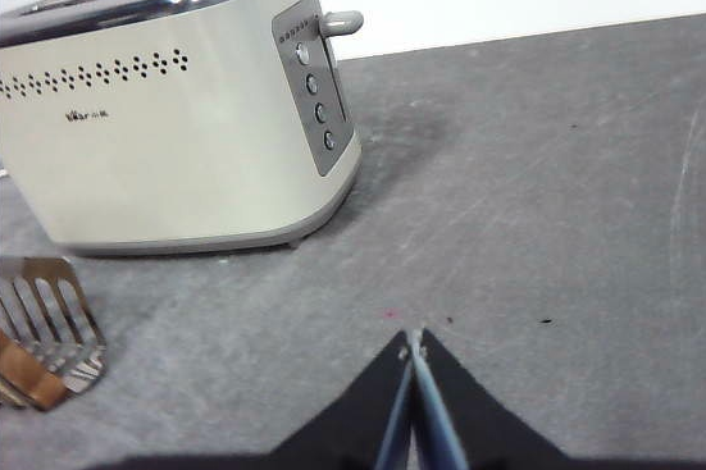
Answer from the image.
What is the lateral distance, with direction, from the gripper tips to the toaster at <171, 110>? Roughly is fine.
Should be 15 cm left.
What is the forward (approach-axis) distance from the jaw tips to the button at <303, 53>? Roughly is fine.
Looks like 30 cm.
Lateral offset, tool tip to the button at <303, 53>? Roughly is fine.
Just about 7 cm left.
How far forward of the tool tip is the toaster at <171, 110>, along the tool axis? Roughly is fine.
25 cm or so.
